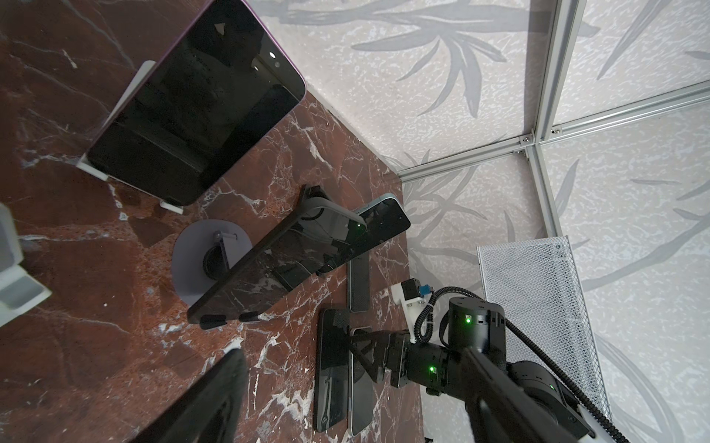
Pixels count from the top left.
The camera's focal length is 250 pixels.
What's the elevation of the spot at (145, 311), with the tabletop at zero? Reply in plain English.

Its height is 0 millimeters.

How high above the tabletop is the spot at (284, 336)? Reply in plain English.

Its height is 0 millimeters.

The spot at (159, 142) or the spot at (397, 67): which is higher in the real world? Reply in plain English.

It's the spot at (397, 67).

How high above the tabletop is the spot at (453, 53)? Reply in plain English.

It's 227 millimeters up.

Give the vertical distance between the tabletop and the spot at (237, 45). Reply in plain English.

It's 133 millimeters up.

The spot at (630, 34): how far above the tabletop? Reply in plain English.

It's 488 millimeters up.

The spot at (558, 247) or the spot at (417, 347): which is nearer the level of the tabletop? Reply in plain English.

It's the spot at (417, 347).

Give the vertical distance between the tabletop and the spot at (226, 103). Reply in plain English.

Its height is 105 millimeters.

